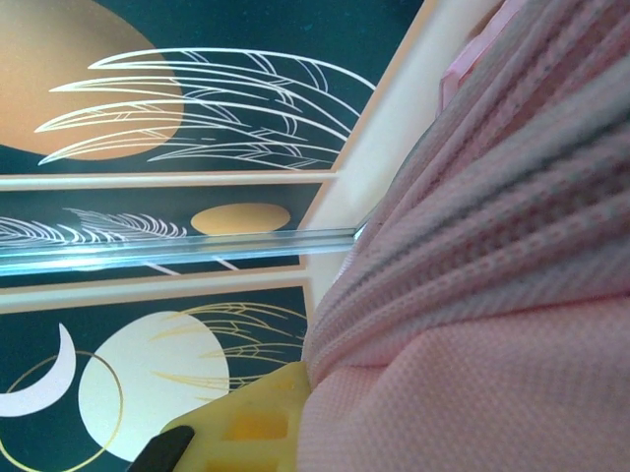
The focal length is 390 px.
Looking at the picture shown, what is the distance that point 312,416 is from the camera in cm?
6.5

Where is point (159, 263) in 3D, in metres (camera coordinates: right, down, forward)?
(-0.299, 0.044, 0.749)

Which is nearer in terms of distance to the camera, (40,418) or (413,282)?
(413,282)

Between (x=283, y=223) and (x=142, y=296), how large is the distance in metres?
0.301

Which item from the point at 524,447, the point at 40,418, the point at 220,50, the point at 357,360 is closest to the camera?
the point at 524,447

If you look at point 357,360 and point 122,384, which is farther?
point 122,384

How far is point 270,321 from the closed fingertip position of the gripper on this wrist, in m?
0.696

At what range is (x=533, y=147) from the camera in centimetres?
5.3

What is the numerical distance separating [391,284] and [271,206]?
0.608 m

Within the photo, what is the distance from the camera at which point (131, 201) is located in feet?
1.871

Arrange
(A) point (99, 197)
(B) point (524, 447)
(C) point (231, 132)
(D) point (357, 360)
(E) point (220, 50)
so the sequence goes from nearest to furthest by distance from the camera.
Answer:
(B) point (524, 447) → (D) point (357, 360) → (E) point (220, 50) → (C) point (231, 132) → (A) point (99, 197)

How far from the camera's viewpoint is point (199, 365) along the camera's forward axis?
719 mm

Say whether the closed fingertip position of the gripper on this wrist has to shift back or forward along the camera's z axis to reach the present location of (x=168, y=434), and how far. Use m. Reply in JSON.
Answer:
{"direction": "back", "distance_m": 0.031}

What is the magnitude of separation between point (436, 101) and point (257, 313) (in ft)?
1.699

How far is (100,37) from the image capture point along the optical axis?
298 millimetres

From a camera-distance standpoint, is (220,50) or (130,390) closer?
(220,50)

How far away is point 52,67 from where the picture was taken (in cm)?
31.9

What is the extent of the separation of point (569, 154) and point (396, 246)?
28 mm

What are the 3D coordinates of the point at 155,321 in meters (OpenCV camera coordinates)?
(-0.298, 0.151, 0.723)

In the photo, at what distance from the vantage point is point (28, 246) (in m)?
0.673

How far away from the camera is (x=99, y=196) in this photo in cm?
54.0

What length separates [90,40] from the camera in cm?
30.0

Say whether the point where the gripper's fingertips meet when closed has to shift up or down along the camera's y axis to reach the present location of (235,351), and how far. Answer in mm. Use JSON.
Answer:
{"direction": "down", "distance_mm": 178}

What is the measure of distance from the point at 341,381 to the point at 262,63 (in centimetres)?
33.8

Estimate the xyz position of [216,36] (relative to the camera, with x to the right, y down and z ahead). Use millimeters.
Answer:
(-80, -166, 314)

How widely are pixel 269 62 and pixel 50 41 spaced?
0.171 m

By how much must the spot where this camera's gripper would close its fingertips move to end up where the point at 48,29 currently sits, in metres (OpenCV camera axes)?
(-0.200, -0.191, 0.193)
